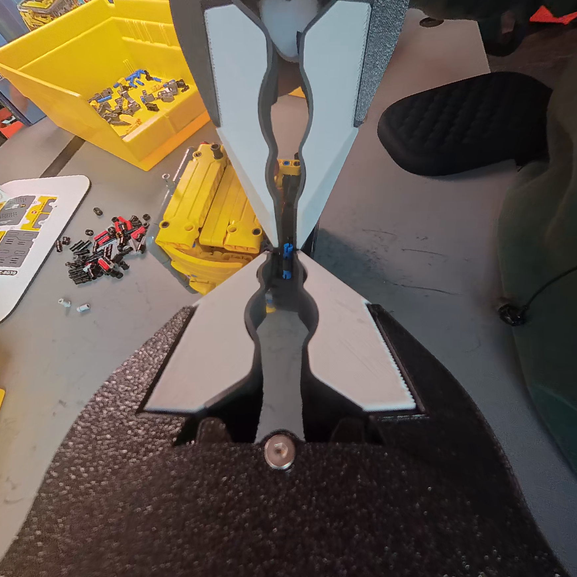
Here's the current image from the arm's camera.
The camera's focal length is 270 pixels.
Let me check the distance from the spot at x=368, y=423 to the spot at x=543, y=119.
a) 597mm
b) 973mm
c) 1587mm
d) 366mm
d) 366mm

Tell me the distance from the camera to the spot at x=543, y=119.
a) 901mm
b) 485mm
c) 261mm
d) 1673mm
c) 261mm

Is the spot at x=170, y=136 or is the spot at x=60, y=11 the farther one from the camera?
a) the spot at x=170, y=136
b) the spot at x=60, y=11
b) the spot at x=60, y=11

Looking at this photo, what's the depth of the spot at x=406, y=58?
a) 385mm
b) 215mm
a) 385mm

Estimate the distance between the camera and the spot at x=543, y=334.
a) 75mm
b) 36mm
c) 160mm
c) 160mm

